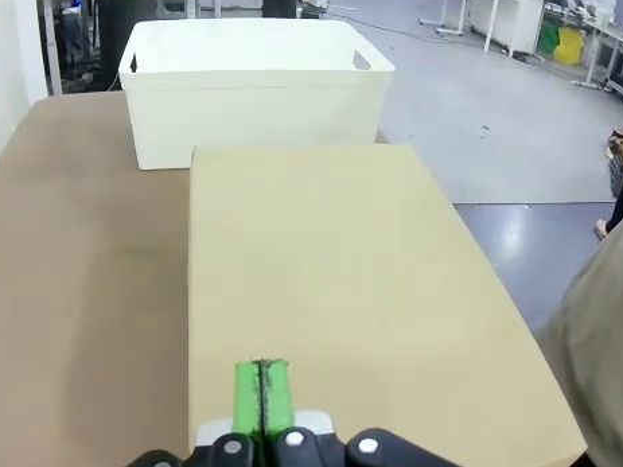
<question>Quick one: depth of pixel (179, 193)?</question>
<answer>59.3 centimeters</answer>
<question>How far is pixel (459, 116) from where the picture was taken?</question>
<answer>334.4 centimeters</answer>
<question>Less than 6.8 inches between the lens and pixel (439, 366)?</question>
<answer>Nope</answer>
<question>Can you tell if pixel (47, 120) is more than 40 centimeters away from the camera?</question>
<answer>Yep</answer>
